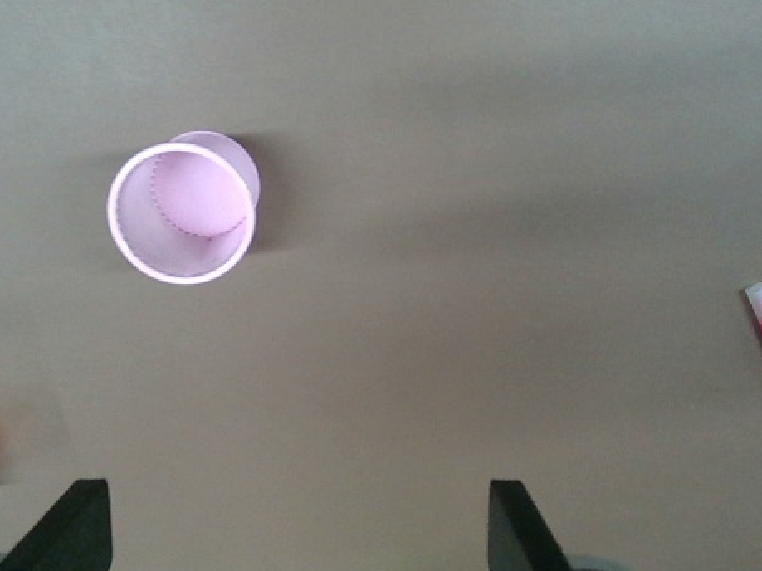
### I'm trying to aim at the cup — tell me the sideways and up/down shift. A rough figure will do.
left by 11 cm, up by 9 cm

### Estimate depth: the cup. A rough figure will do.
48 cm

